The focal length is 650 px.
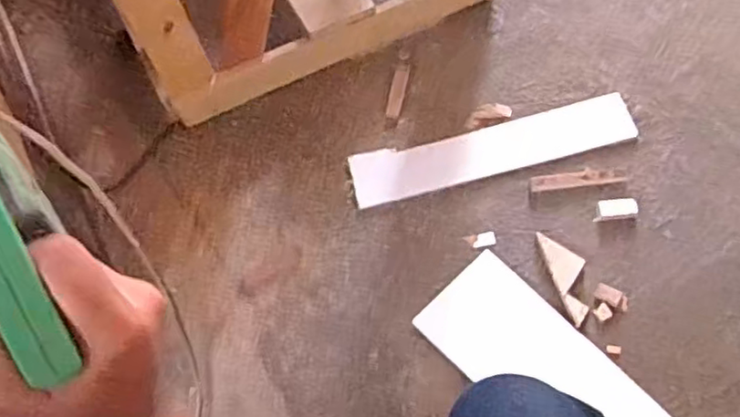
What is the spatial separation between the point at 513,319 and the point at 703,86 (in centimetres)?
53.5

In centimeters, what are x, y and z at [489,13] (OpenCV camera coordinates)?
(21.8, -35.2, 117.0)

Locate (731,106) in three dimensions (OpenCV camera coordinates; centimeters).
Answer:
(59.8, -16.9, 103.2)

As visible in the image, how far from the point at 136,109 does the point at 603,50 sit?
796mm

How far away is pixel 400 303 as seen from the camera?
947 mm

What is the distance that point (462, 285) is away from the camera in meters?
0.942

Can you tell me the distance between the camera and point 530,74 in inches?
43.40

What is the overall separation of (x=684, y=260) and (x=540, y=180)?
0.250m

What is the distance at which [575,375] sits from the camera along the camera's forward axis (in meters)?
0.860

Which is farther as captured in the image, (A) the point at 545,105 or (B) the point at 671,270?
(A) the point at 545,105

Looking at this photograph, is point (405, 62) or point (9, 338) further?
point (405, 62)

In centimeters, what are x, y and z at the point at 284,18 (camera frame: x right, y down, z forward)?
(-13.2, -29.9, 105.1)

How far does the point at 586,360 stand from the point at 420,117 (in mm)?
479

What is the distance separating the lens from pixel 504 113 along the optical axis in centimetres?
104.9

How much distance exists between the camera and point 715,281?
0.923 m

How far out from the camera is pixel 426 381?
89.5 centimetres

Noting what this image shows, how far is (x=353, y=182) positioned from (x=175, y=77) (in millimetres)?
329

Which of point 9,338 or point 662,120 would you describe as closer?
point 9,338

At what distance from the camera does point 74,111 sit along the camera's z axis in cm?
111.1

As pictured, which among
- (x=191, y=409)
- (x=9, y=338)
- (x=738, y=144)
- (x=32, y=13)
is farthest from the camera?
(x=32, y=13)

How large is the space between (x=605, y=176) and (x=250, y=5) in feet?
1.954

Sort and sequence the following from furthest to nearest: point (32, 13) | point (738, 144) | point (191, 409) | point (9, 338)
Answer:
point (32, 13) → point (738, 144) → point (191, 409) → point (9, 338)

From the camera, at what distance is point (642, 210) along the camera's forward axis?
3.228 ft
